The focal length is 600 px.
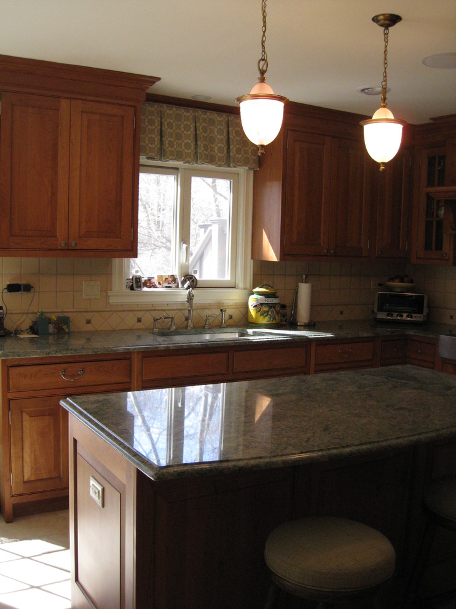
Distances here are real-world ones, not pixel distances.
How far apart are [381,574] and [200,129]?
3264mm

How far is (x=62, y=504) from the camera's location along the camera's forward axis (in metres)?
3.41

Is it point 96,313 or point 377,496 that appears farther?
point 96,313

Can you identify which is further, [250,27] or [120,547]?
[250,27]

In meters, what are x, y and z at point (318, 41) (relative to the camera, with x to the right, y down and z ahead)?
(0.44, -1.28, 2.93)

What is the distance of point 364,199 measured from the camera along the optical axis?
4645 mm

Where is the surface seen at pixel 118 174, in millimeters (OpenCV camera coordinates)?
(-662, -788, 3643)

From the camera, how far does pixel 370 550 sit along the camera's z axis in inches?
65.6

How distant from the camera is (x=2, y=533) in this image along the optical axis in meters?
3.13

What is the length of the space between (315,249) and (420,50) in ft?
5.60

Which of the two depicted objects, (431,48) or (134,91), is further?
(134,91)

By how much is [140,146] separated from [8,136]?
0.89 m

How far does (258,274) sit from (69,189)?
66.4 inches

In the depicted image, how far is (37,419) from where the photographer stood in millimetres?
3260

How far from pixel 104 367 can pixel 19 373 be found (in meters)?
0.46

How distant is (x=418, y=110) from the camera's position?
4266mm

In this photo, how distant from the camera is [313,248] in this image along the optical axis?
14.6 ft

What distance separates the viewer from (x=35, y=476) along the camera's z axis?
3.30m

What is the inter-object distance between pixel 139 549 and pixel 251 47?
2433 millimetres

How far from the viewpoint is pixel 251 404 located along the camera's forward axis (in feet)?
7.20

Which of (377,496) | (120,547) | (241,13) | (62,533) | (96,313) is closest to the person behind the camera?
(120,547)

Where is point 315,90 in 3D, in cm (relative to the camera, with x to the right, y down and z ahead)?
(55, -136, 380)

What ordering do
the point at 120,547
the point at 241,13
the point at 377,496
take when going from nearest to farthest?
the point at 120,547, the point at 377,496, the point at 241,13
